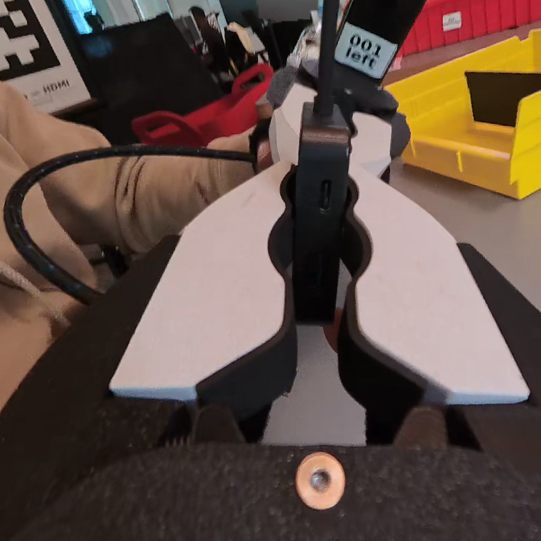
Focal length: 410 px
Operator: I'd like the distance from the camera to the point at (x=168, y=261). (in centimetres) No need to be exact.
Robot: 9 centimetres
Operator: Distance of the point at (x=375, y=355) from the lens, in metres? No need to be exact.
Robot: 0.07 metres
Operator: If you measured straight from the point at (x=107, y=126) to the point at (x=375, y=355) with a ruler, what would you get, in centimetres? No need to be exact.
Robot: 116 centimetres
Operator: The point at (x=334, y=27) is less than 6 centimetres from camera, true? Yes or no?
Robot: No
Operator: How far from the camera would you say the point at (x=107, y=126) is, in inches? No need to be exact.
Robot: 42 inches
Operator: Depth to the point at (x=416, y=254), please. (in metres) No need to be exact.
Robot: 0.09 metres
